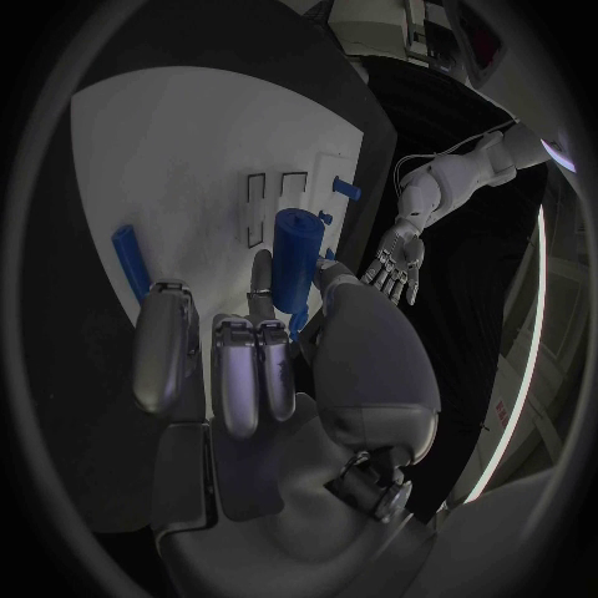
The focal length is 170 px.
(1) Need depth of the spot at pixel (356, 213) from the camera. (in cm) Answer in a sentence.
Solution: It's roughly 40.9 cm from the lens.
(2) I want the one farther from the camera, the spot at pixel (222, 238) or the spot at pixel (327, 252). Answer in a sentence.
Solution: The spot at pixel (327, 252) is further.
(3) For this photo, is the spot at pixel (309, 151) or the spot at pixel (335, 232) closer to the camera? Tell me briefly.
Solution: Looks like the spot at pixel (309, 151).
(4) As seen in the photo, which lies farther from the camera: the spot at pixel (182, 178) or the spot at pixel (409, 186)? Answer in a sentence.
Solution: The spot at pixel (409, 186) is more distant.
